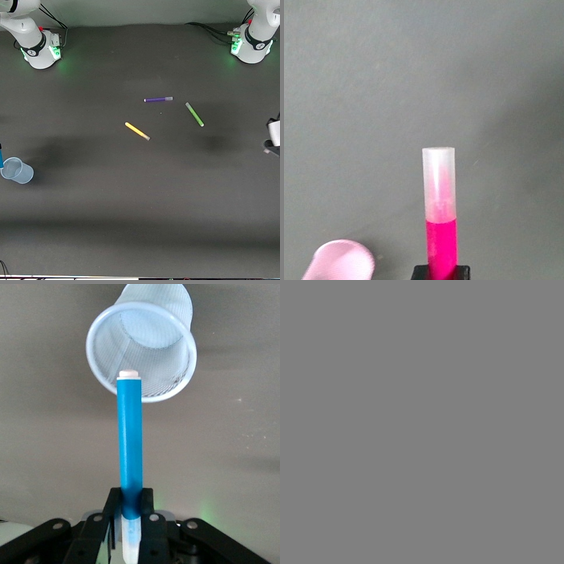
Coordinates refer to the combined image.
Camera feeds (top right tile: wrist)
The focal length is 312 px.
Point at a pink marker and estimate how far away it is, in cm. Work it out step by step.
Position in the image: (440, 225)
Endpoints: (428, 258), (458, 257)
Apparent span = √((458 − 428)² + (258 − 257)²) = 30 px
Physical span ≈ 1.4 cm
Distance from the camera = focal length × physical span ÷ apparent span = 312 × 1.4 ÷ 30 = 14.6 cm
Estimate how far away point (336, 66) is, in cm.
33.0
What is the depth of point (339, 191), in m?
0.39
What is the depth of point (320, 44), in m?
0.32
